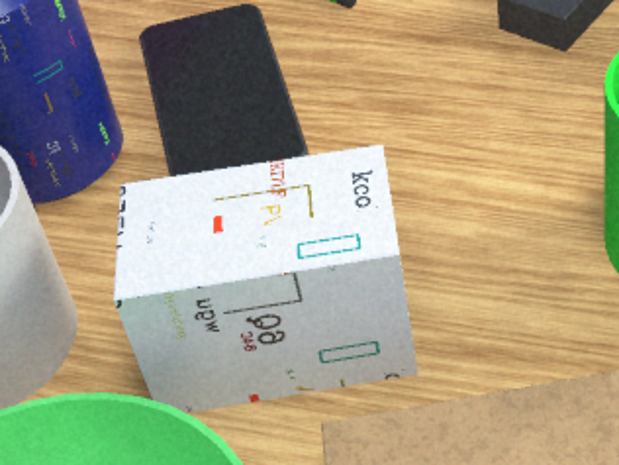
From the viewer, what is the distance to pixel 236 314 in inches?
20.69

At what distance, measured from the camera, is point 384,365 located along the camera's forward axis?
0.56 m

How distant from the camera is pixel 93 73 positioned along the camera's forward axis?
64.7 cm

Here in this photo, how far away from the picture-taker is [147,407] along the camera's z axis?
513mm

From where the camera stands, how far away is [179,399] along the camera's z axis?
1.838ft
